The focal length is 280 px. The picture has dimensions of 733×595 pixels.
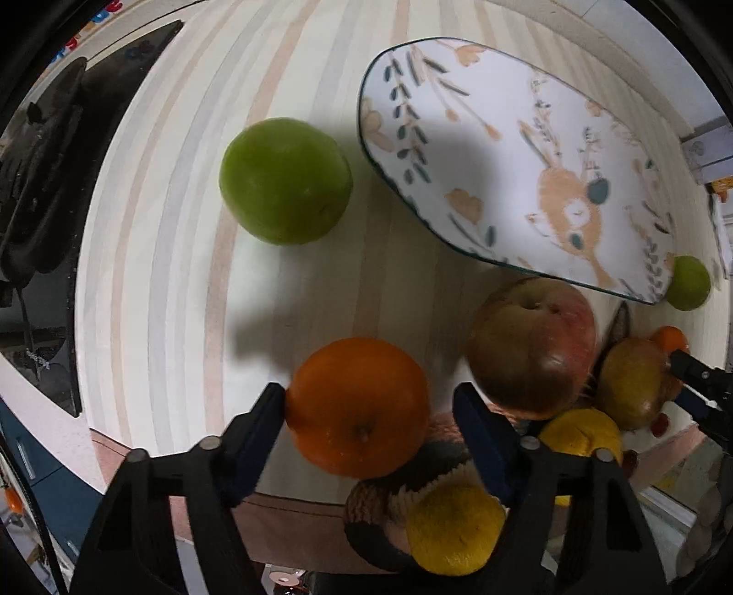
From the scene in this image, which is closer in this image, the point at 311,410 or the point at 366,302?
the point at 311,410

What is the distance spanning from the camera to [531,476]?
0.182 feet

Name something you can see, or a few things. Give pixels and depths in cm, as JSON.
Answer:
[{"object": "orange", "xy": [359, 407], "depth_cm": 9.5}, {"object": "green apple", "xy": [283, 181], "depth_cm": 8.8}, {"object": "plate", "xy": [481, 137], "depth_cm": 13.4}]

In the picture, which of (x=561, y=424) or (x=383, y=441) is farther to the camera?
(x=561, y=424)

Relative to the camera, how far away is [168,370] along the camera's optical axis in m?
0.135

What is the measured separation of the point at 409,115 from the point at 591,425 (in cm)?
20.1

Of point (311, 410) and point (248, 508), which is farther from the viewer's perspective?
point (248, 508)

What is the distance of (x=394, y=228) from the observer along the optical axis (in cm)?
14.1

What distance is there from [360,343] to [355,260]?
0.159 ft

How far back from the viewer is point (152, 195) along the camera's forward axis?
13.0 centimetres

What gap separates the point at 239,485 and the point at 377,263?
11.5 cm

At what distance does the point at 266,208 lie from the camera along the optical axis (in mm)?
91

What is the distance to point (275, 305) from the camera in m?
0.138

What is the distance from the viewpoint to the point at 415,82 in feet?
0.409

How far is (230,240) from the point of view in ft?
0.445

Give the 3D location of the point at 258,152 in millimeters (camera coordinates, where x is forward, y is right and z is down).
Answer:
(83, -39, -57)

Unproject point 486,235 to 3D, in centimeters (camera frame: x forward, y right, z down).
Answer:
(12.8, 5.9, -3.8)

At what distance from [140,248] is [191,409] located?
0.106m
